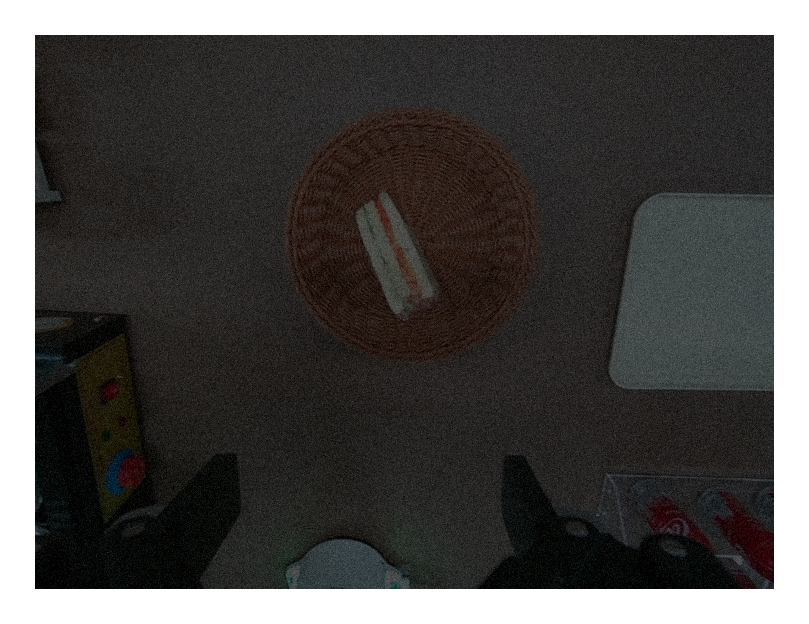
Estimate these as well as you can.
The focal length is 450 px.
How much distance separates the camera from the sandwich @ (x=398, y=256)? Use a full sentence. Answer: In this image, the depth of the sandwich @ (x=398, y=256) is roughly 19.1 in.
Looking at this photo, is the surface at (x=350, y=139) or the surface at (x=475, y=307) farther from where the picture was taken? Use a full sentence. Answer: Of the two, the surface at (x=350, y=139) and the surface at (x=475, y=307), the farther is the surface at (x=475, y=307).
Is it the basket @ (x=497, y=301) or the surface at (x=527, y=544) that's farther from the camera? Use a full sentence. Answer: In this photo, of the basket @ (x=497, y=301) and the surface at (x=527, y=544), the more distant one is the basket @ (x=497, y=301).
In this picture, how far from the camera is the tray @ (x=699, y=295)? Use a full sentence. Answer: Looking through the camera, the tray @ (x=699, y=295) is about 23.2 in away.
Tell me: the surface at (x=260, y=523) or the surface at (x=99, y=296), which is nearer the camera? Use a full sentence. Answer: In the comparison between the surface at (x=260, y=523) and the surface at (x=99, y=296), the closer to the camera is the surface at (x=99, y=296).
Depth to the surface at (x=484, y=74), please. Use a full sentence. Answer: The depth at the surface at (x=484, y=74) is 20.1 in.
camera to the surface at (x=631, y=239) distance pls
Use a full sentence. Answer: From the lens, the surface at (x=631, y=239) is about 22.3 in away.
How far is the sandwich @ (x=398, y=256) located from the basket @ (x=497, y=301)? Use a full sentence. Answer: The distance from the sandwich @ (x=398, y=256) to the basket @ (x=497, y=301) is 5.7 in.
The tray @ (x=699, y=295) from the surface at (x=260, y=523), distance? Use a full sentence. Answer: distance from the tray @ (x=699, y=295) to the surface at (x=260, y=523) is roughly 28.7 in
